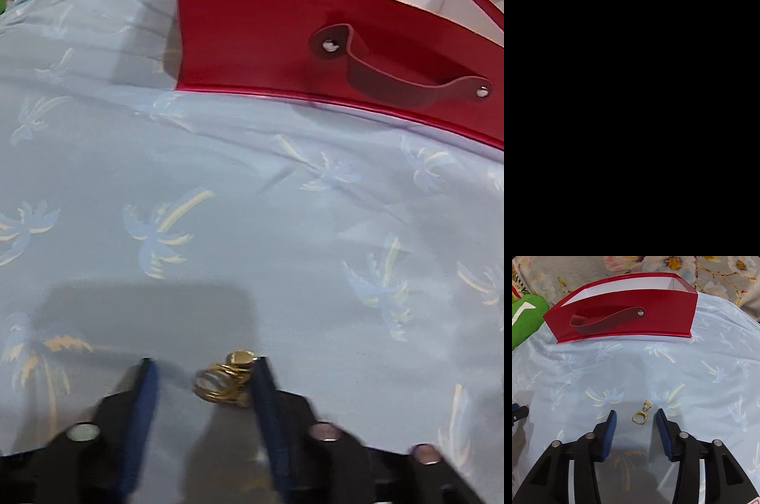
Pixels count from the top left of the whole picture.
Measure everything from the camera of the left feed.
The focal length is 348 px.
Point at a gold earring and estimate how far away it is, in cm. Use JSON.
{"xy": [225, 379], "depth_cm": 12.5}
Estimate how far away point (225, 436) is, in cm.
11.7
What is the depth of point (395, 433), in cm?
11.6
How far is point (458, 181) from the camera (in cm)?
18.3
